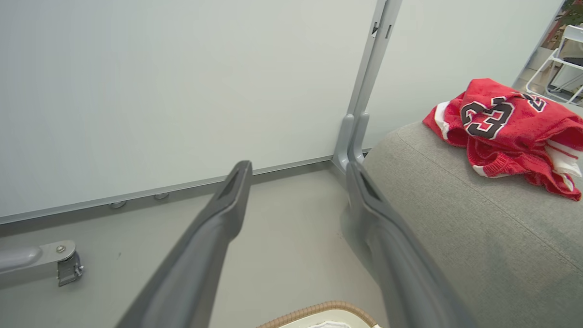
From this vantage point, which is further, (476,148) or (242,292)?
(242,292)

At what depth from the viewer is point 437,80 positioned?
34.04 inches

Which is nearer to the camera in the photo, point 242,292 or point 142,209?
point 242,292

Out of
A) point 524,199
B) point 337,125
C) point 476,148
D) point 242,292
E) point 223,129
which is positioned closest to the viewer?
point 524,199

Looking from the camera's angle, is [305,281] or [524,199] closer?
[524,199]

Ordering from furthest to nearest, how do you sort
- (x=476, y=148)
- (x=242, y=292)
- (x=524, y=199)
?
(x=242, y=292), (x=476, y=148), (x=524, y=199)

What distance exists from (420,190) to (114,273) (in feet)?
2.224

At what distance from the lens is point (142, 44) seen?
1.463 ft

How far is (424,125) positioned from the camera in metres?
0.512

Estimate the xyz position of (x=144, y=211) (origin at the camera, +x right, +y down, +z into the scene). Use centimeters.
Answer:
(-41.9, 13.6, 65.6)

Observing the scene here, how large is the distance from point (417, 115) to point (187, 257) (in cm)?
104.9

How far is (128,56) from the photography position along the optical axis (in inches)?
17.62

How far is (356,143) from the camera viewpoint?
0.853m

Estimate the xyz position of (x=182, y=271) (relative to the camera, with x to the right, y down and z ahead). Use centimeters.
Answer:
(-3.0, 2.9, 6.2)

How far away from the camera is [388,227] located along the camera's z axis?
79 mm

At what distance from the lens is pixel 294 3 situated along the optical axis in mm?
521

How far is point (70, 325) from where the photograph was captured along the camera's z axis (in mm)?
414

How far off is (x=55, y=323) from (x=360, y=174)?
2.153ft

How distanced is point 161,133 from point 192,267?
57.9 cm

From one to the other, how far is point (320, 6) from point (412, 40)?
348 millimetres

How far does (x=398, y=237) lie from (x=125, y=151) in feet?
2.086

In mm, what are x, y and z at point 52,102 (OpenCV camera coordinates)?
(-459, -120, 432)

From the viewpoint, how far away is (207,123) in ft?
1.943
